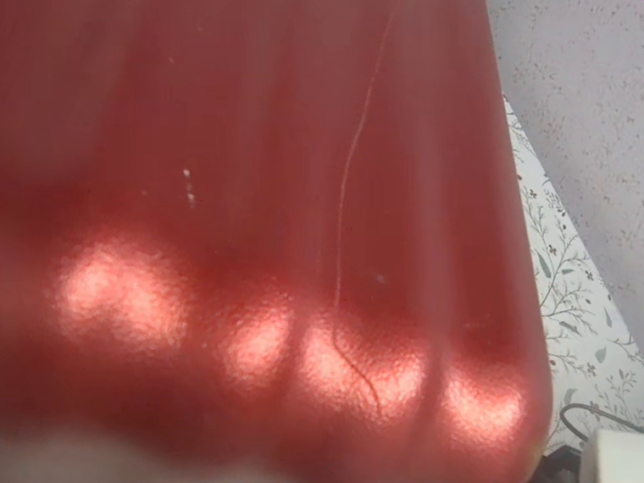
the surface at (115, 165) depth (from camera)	9.5cm
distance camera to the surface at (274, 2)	12.1cm
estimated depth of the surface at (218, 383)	9.5cm
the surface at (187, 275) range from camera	9.4cm
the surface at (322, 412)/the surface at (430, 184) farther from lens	The surface at (430, 184)
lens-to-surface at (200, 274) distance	9.5cm
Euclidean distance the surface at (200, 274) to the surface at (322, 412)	3.1cm
